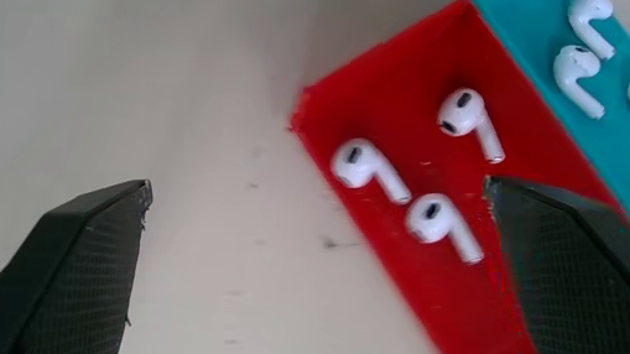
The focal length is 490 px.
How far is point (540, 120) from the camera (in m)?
0.186
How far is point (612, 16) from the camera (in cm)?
21.5
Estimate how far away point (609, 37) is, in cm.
21.3
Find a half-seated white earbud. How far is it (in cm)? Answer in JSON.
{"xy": [433, 218], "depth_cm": 18.4}
